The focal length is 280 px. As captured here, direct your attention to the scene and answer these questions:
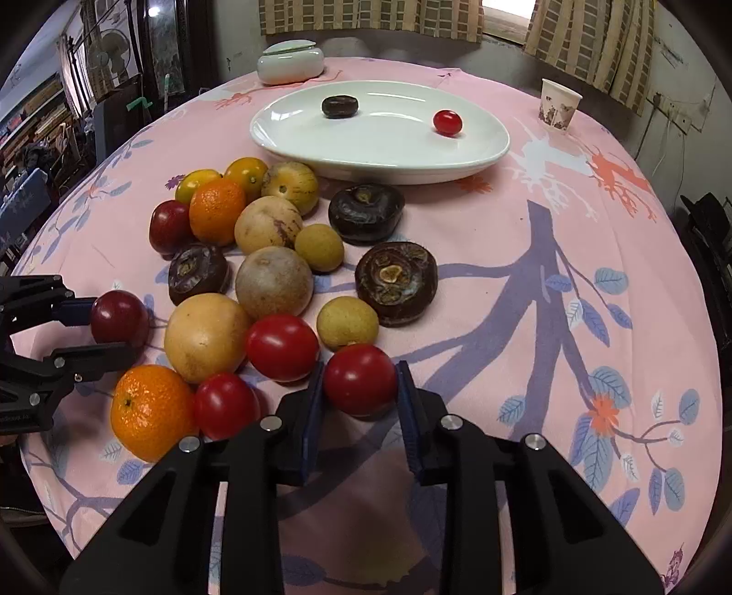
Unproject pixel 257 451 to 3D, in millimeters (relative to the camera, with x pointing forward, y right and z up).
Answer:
(65, -28, -41)

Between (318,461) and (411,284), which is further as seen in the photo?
(411,284)

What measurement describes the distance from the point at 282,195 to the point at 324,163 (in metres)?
0.035

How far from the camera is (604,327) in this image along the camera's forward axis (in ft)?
0.447

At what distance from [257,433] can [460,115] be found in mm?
358

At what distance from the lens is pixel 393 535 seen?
86mm

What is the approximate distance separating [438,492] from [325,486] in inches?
1.90

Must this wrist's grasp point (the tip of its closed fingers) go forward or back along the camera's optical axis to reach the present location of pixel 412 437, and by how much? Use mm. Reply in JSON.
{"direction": "back", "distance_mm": 51}

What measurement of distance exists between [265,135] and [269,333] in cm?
21.4

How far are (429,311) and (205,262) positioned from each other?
12.9 cm

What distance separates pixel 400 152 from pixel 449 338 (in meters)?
0.177

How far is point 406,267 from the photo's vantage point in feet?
0.443

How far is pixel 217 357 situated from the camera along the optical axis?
0.352 feet

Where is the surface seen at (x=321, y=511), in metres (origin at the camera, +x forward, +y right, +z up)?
(0.093, -0.017, -0.089)

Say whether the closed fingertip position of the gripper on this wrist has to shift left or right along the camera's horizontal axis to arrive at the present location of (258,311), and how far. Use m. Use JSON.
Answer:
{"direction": "left", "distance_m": 0.050}

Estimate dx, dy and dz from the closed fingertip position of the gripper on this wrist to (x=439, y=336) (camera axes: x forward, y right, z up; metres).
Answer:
(0.010, 0.038, 0.018)

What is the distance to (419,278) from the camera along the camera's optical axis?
0.131m

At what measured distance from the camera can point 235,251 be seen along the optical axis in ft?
0.561

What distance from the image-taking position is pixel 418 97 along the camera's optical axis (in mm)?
291

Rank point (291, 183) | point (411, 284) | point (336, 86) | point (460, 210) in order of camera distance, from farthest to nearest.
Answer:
point (336, 86), point (460, 210), point (291, 183), point (411, 284)

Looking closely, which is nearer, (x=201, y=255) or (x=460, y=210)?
(x=201, y=255)

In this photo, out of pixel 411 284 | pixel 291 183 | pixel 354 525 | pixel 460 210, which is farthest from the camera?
pixel 460 210

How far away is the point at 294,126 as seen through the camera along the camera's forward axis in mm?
264

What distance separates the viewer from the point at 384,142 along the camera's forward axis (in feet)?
0.791

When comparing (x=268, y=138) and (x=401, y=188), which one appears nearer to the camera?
(x=401, y=188)

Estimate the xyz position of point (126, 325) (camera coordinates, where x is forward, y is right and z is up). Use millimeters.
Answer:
(115, -130, -15)

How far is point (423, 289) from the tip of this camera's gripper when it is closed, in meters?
0.049
